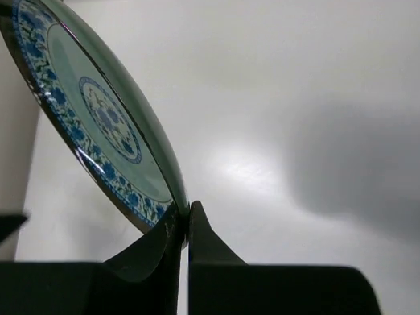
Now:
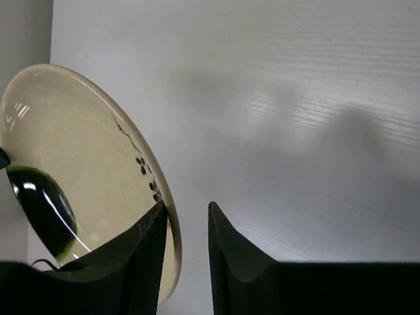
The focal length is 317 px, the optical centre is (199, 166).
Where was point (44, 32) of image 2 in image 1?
[28, 116]
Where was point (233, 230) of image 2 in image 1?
on the gripper
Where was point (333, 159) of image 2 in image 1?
hidden
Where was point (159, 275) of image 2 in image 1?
on the gripper
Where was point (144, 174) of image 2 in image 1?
moved
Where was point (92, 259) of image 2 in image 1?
on the gripper
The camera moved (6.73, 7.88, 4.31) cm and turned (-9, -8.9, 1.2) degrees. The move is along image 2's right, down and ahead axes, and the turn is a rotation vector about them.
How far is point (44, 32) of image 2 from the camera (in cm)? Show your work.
In image 1: (28, 116)
Lens distortion: small
Without the rotation = (28, 116) rotated by (9, 8.9, -1.2) degrees = (81, 72)
Parallax in y = 72 − 32 = 40 px
Pixels from centre = 72 − 166 = -94 px
Depth = (focal length × move down − pixels from centre × move ahead) ÷ parallax = (317 × 7.88 − (-94) × 4.31) ÷ 40 = (2497.96 − (-405.14)) ÷ 40 = 2903.1 ÷ 40 = 72.6 cm
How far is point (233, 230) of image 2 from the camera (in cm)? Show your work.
In image 1: it moves with the camera, so can't triangulate
Depth by eye ≈ 10.4 cm
